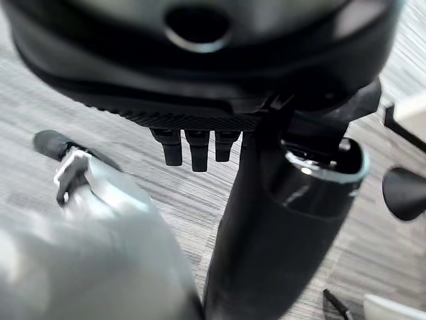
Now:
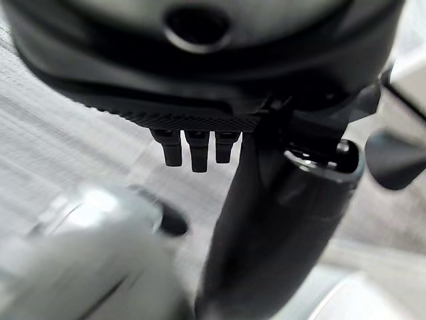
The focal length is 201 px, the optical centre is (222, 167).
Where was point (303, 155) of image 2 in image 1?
on the gripper
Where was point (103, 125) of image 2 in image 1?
[169, 223]
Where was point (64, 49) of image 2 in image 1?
on the gripper
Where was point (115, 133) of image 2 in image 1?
[180, 228]
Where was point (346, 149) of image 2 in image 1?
on the gripper
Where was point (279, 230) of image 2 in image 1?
on the gripper
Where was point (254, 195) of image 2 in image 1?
on the gripper
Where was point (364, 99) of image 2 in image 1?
on the gripper
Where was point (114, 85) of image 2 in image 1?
on the gripper
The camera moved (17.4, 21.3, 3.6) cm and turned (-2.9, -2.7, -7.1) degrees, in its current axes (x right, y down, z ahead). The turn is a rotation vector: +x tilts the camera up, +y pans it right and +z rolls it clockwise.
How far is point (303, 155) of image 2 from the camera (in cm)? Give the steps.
Same point in image 1: it moves with the camera, so can't triangulate
Estimated depth ≈ 6.6 cm
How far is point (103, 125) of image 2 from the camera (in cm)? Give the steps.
Same point in image 1: (169, 223)
Lens distortion: small
With the camera's turn undone = (169, 223) rotated by (2.9, 2.7, 7.1) degrees = (174, 205)
Parallax in y = 205 - 125 = 80 px
Pixels from centre = 205 - 167 = 38 px
Depth = (focal length * move down - pixels from centre * move ahead) / parallax = (201 * 21.3 - 38 * 3.6) / 80 = (4281.3 - 136.8) / 80 = 4144.5 / 80 = 51.8 cm
